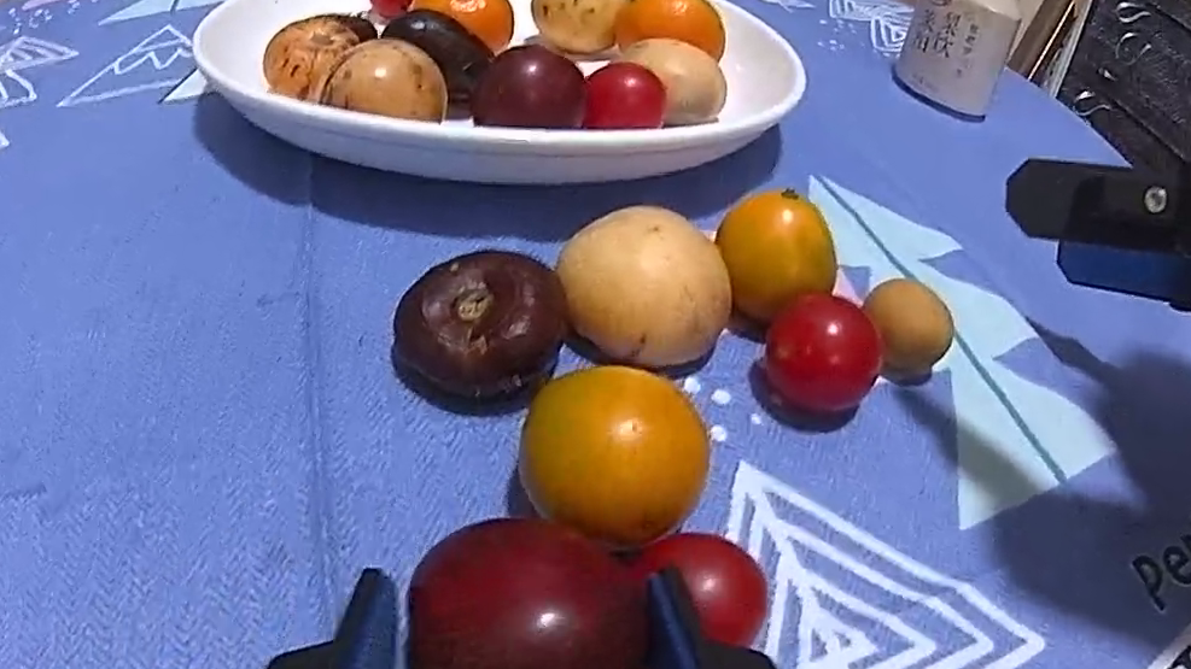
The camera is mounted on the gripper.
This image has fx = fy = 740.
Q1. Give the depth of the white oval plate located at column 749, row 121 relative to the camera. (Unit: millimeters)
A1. 221 millimeters

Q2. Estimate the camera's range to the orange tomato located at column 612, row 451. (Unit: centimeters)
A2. 13.1 centimeters

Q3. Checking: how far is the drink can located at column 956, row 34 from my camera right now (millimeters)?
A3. 329 millimeters

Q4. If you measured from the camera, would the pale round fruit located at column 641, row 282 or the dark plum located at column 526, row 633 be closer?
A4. the dark plum

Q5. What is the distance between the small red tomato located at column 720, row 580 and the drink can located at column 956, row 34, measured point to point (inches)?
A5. 15.1 inches

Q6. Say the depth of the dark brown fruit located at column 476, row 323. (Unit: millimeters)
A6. 172 millimeters

